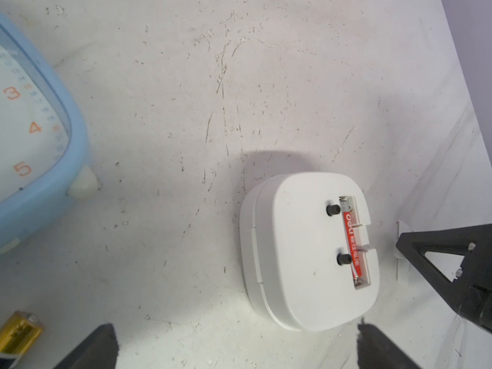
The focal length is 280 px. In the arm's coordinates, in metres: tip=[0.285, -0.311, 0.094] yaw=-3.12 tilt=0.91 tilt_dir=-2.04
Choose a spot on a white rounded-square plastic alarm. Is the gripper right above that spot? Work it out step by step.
White rounded-square plastic alarm: at (310, 258)
Spot straight below the gripper: (172, 315)
Gap right in the picture ≈ 0.068 m
Gap up in the picture ≈ 0.029 m
Picture right, in the arm's axes = (cos(yaw), sin(yaw)) = (cos(-3.12), sin(-3.12)) = (-1.000, -0.022)
Picture up, in the arm's axes = (-sin(yaw), cos(yaw)) = (0.022, -1.000)
Move = gap right × picture right + gap up × picture up = 0.068 × (-1.000, -0.022) + 0.029 × (0.022, -1.000) = (-0.067, -0.030) m
Target = tip + move = (0.285, -0.311) + (-0.067, -0.030) = (0.218, -0.341) m
Length of the move = √((-0.067)² + (-0.030)²) = 0.073 m
Lined up (within 0.02 m)? 0.073 ≥ 0.02, so no
